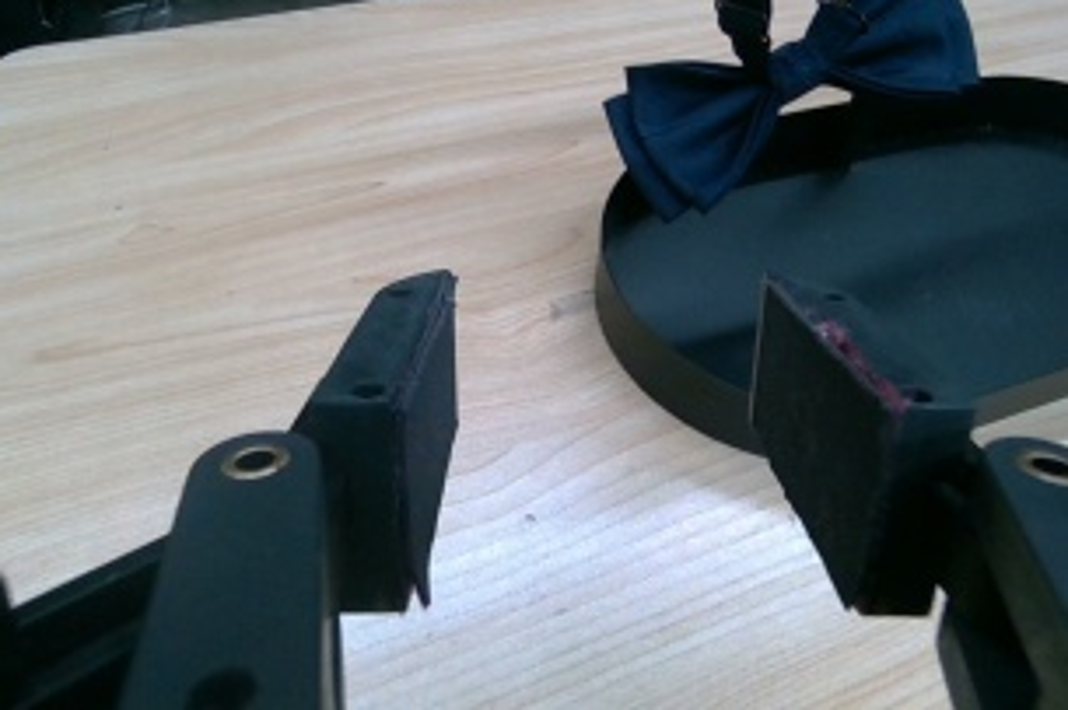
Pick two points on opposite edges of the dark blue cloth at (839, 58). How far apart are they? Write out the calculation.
Real size ≈ 12.1 cm
Edge pixels: (623, 159), (957, 4)
Apparent size = sqrt((957 - 623)^2 + (159 - 4)^2) = 368 px
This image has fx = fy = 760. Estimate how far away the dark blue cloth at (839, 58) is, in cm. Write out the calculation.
Distance = focal length * real size / apparent size = 760 * 12.1 / 368 = 25.0 cm
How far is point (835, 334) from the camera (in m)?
0.09
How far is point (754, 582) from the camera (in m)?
0.23
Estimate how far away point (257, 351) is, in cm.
28.1
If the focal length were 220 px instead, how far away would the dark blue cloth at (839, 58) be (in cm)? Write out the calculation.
Distance = focal length * real size / apparent size = 220 * 12.1 / 368 = 7.2 cm
